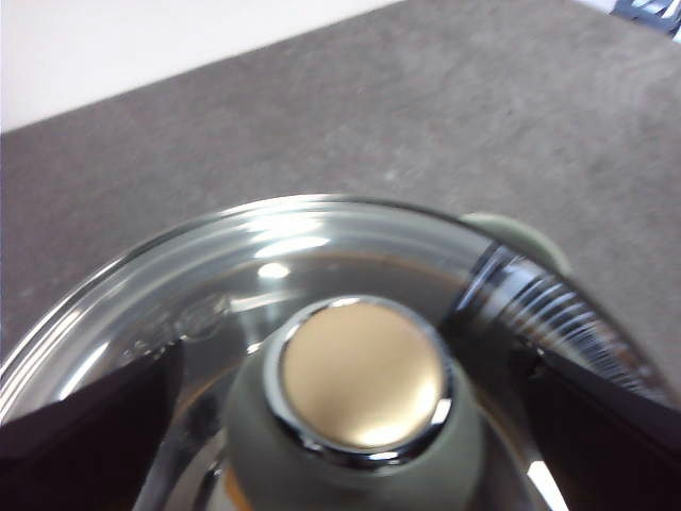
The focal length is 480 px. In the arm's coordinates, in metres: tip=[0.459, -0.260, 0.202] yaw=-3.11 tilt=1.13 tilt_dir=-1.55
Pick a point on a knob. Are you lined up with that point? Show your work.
Knob: pixel (360, 375)
Going straight down, the gripper lands at: (348, 353)
Gap right in the image ≈ 0.003 m
Gap up in the image ≈ -0.012 m
Image right, in the arm's axes = (cos(yaw), sin(yaw)) = (cos(-3.11), sin(-3.11)) = (-1.000, -0.032)
Image up, in the arm's axes = (-sin(yaw), cos(yaw)) = (0.032, -1.000)
Move = gap right · image right + gap up · image up = 0.003 · (-1.000, -0.032) + (-0.012) · (0.032, -1.000) = (-0.003, 0.012) m
New position = tip + move = (0.459, -0.260) + (-0.003, 0.012) = (0.456, -0.248) m
Length of the move = √((-0.003)² + 0.012²) = 0.012 m
Lined up (within 0.02 m)? 0.012 < 0.02, so yes
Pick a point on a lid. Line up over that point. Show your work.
Lid: pixel (266, 250)
Going straight down, the gripper lands at: (348, 353)
Gap right in the image ≈ -0.036 m
Gap up in the image ≈ 0.084 m
Image right, in the arm's axes = (cos(yaw), sin(yaw)) = (cos(-3.11), sin(-3.11)) = (-1.000, -0.032)
Image up, in the arm's axes = (-sin(yaw), cos(yaw)) = (0.032, -1.000)
Move = gap right · image right + gap up · image up = -0.036 · (-1.000, -0.032) + 0.084 · (0.032, -1.000) = (0.039, -0.083) m
New position = tip + move = (0.459, -0.260) + (0.039, -0.083) = (0.498, -0.343) m
Length of the move = √(0.039² + (-0.083)²) = 0.092 m
Lined up already (within 0.02 m)? 0.092 ≥ 0.02, so no
